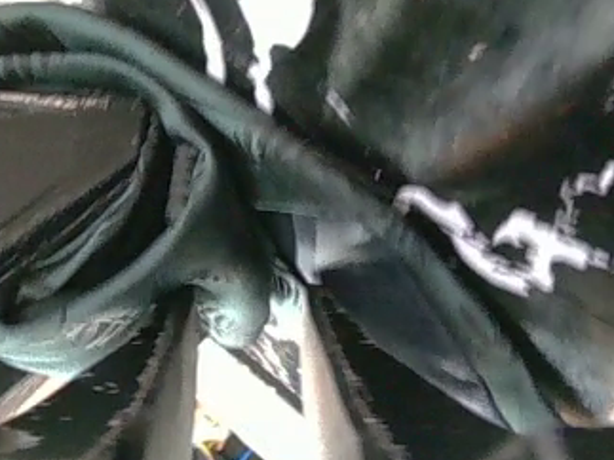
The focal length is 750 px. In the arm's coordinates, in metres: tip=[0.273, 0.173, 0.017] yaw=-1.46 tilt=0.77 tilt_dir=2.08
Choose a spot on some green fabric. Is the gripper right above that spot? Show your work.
Green fabric: pixel (40, 44)
Where the gripper would land: (247, 296)
Error right in the image ≈ -0.050 m
Error up in the image ≈ 0.036 m
Image right, in the arm's axes = (cos(yaw), sin(yaw)) = (cos(-1.46), sin(-1.46)) = (0.111, -0.994)
Image up, in the arm's axes = (-sin(yaw), cos(yaw)) = (0.994, 0.111)
Move = error right * image right + error up * image up = -0.050 * (0.111, -0.994) + 0.036 * (0.994, 0.111) = (0.030, 0.054) m
Goal = tip + move = (0.273, 0.173) + (0.030, 0.054) = (0.303, 0.227) m
Length of the move = sqrt(0.030^2 + 0.054^2) = 0.062 m
Lined up (within 0.02 m)? 0.062 >= 0.02, so no
